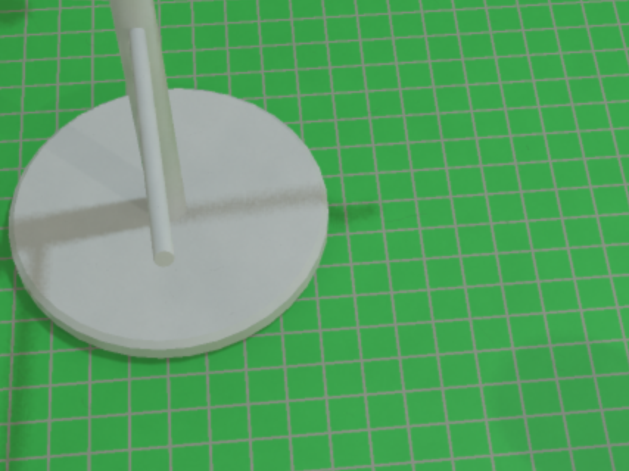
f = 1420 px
How far is the spot at pixel (430, 87) from the spot at pixel (134, 231) in mm? A rough figure will do. Answer: I'd say 178 millimetres.
Range to the spot at pixel (295, 147) in mm? A rough figure will do. Answer: It's 709 millimetres away.
How much is the distance from the spot at pixel (121, 167) to the spot at pixel (341, 142) in mm? A rough figure will do. Answer: Estimated: 112 millimetres.
Let me know the depth of the spot at pixel (134, 231). Report lengths in mm. A rough figure will do. Answer: Its depth is about 683 millimetres.
